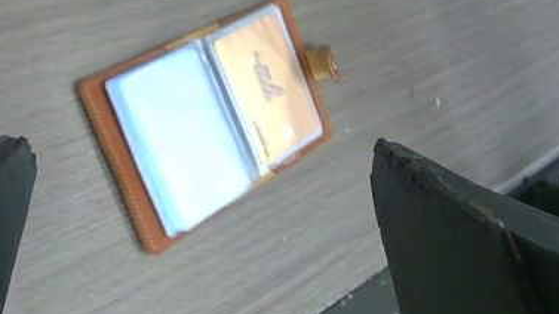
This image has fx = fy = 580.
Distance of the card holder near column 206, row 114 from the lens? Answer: around 13.5 inches
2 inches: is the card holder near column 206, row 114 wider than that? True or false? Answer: true
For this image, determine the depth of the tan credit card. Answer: around 14.4 inches
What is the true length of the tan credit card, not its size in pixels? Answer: around 3.5 inches
